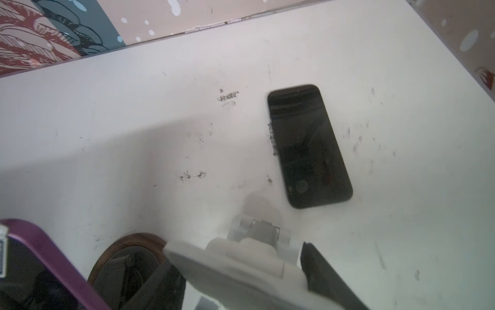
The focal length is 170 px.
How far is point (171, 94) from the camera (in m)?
0.261
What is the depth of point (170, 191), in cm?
21.0
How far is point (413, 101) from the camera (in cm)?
23.2
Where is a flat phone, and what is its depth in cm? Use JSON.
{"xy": [308, 145], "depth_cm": 21.3}
